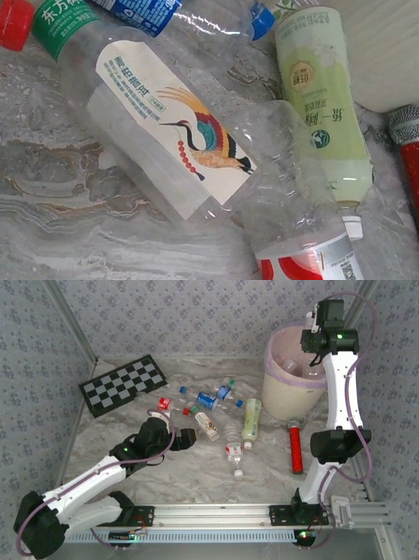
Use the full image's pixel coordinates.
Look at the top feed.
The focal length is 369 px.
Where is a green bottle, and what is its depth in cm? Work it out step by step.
Position in the image: (323, 107)
Opposite edges: (302, 11), (353, 240)
Size in the image = √((353 - 302)² + (240 - 11)²) = 235 px
Real size ≈ 21.3 cm
Distance = focal length × real size / size in the image = 369 × 21.3 / 235 = 33.4 cm
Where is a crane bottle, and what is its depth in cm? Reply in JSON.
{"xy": [173, 126], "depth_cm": 21.8}
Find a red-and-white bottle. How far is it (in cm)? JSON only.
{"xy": [309, 275], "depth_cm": 24.4}
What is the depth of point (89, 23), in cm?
22.8
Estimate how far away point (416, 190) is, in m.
0.41
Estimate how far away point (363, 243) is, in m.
0.37
